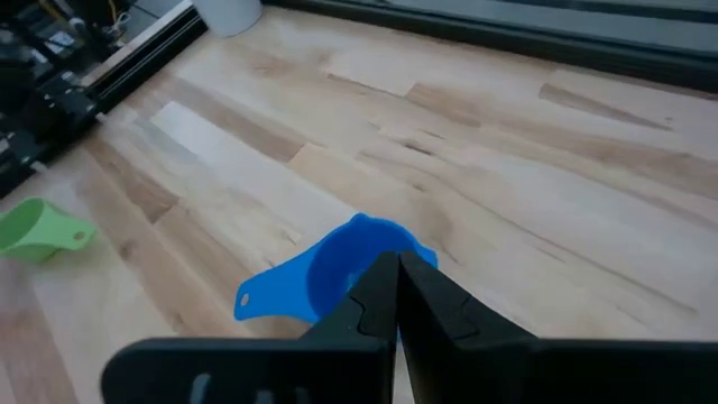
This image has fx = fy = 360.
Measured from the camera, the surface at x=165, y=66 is 23 inches away.
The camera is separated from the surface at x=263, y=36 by 22 inches.
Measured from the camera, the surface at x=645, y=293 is 9 inches away.
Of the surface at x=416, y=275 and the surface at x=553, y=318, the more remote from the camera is the surface at x=553, y=318.
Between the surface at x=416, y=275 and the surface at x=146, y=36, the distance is 31 inches.
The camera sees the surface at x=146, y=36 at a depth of 27 inches.
